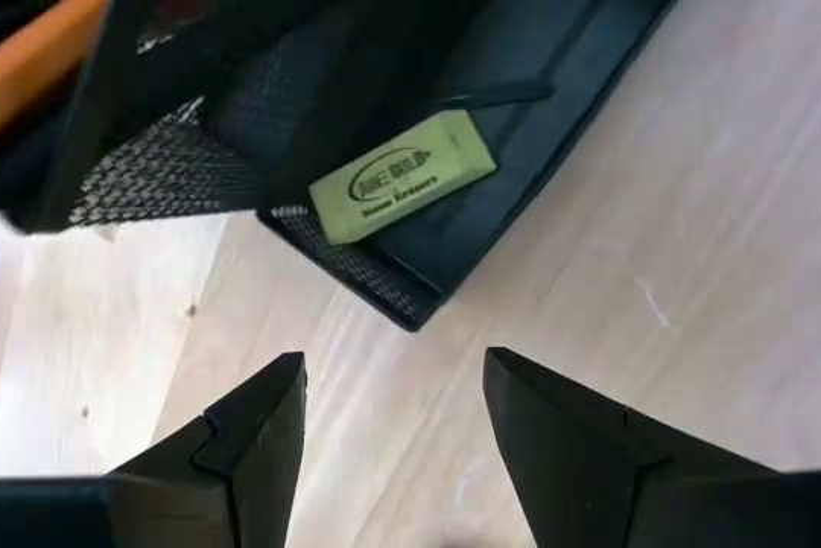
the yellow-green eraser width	21 mm
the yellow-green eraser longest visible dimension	51 mm
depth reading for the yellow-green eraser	136 mm
